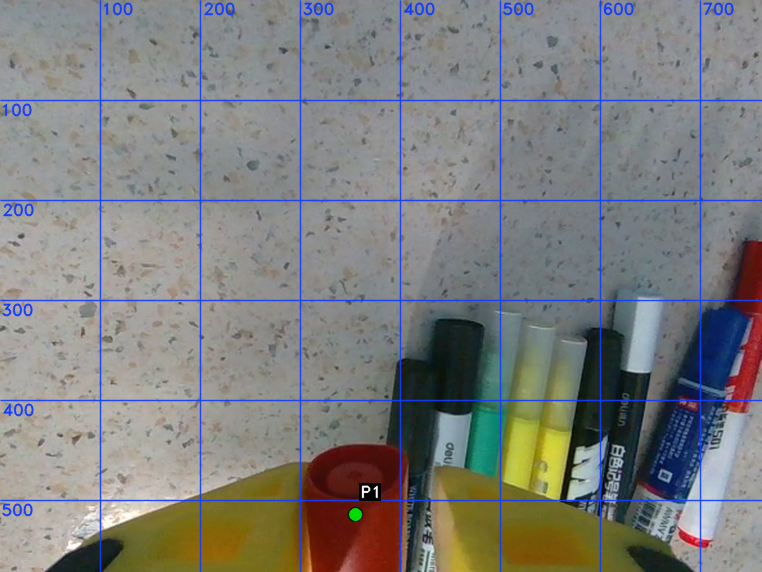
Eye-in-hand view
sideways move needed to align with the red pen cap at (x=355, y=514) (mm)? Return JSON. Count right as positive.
{"right_mm": -3}

